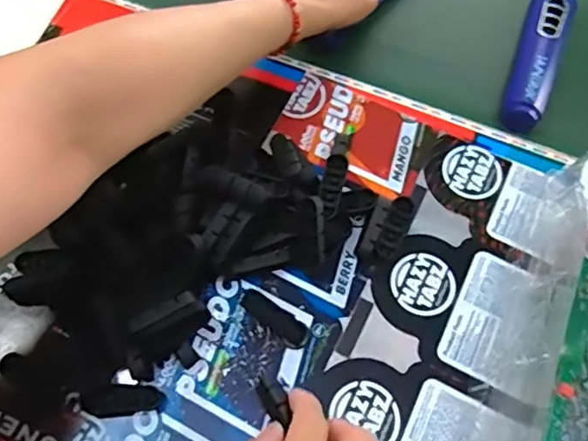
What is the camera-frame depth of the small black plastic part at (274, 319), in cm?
38.8
